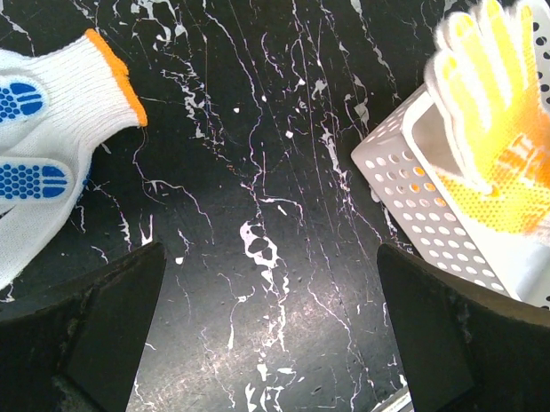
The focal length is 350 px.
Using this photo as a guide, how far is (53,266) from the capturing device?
227 mm

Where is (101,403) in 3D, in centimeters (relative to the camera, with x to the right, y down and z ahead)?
(-4.8, 5.5, 9.6)

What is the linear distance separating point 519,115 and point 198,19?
0.264m

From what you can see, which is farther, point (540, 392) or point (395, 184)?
point (395, 184)

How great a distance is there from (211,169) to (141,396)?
0.171 metres

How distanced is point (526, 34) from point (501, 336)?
0.946ft

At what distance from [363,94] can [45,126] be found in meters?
0.260

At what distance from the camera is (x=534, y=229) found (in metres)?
0.283

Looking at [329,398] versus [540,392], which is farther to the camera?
[329,398]

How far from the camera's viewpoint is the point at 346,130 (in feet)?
1.044

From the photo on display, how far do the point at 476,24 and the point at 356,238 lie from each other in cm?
18.4

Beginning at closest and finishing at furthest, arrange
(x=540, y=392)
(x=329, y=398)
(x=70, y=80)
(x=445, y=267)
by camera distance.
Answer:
(x=540, y=392) → (x=70, y=80) → (x=329, y=398) → (x=445, y=267)

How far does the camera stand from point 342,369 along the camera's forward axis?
302 millimetres

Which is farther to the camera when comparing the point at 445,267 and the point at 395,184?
the point at 445,267

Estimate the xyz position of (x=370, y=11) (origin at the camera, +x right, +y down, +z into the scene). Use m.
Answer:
(0.093, -0.190, 0.338)

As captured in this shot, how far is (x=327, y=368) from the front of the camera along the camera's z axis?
11.69 inches

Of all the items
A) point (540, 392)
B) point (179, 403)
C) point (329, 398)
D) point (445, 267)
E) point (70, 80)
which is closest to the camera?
point (540, 392)

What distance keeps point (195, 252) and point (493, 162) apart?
24.1 centimetres

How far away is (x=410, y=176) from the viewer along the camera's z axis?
0.260 m

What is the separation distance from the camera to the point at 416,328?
4.33 inches

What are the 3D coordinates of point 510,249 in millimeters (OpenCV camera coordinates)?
(263, 48, 387)

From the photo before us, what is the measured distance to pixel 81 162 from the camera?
0.225 meters

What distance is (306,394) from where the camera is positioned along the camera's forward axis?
289mm
